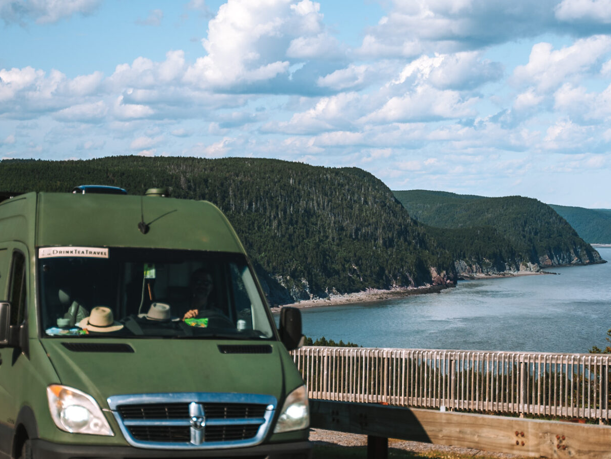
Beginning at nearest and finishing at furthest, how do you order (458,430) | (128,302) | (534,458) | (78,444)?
(78,444) → (128,302) → (458,430) → (534,458)

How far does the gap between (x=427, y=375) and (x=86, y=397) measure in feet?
58.2

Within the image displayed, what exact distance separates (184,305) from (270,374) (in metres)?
1.16

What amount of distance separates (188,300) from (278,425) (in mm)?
1489

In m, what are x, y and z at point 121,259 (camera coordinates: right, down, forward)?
(-1.49, 0.24, 7.34)

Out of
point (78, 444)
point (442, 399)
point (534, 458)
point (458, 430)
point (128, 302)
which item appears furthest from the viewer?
point (442, 399)

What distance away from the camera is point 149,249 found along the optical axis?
7452 mm

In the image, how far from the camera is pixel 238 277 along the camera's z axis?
7616 millimetres

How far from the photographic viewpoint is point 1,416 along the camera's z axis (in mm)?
7195

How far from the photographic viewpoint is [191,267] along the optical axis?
24.6ft

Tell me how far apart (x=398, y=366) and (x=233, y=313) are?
16.7 m

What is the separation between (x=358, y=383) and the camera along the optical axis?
951 inches

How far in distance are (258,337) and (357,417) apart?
10.4ft

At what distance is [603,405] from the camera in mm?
20599

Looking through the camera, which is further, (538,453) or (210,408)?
(538,453)

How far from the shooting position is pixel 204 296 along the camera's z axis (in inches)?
294

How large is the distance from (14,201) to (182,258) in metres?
1.77

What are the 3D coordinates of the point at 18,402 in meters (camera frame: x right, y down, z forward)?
(-2.12, 1.28, 6.73)

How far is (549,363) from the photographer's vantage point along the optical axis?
811 inches

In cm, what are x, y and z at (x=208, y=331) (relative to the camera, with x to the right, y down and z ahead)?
(-77, 81, 712)

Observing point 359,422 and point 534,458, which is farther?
point 534,458

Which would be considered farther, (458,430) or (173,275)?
(458,430)

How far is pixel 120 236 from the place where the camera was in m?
7.47
